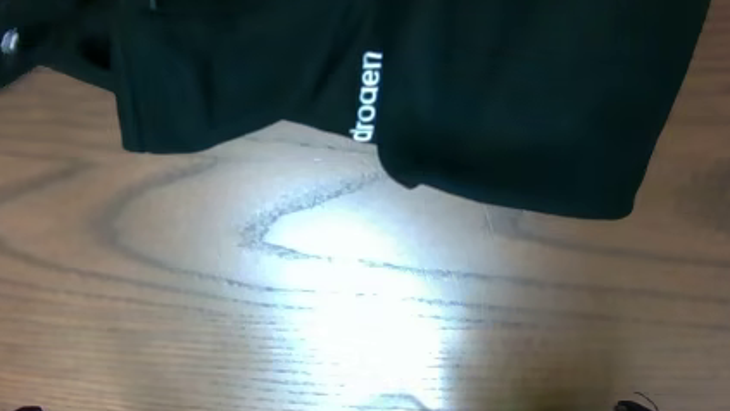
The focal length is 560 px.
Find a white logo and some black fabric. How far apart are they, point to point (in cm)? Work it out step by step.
White logo: at (371, 57), depth ≈ 26.8 cm
Black fabric: at (518, 37), depth ≈ 25.1 cm
Offset across the image ≈ 6.5 cm
Depth offset = 26.8 - 25.1 = 1.7 cm
Total distance = sqrt(offset across the image^2 + depth offset^2) = sqrt(6.5^2 + 1.7^2) = 6.7 cm
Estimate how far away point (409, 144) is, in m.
0.28
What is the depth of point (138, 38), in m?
0.26
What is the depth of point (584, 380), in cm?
31.8
